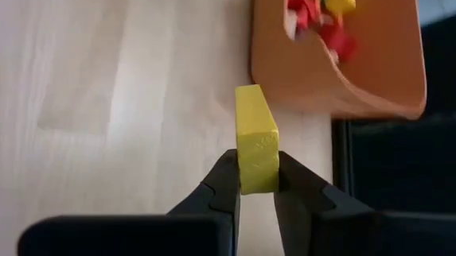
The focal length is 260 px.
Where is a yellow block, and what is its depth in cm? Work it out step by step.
Pixel: (257, 138)
Opposite edges: (237, 140), (279, 137)
Size in pixels = √((279 − 237)² + (140 − 137)²) = 42 px
Physical size ≈ 1.4 cm
Depth = focal length × physical size ÷ size in pixels = 260 × 1.4 ÷ 42 = 8.7 cm
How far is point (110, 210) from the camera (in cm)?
20.8
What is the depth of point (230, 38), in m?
0.30
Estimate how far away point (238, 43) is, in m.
0.31
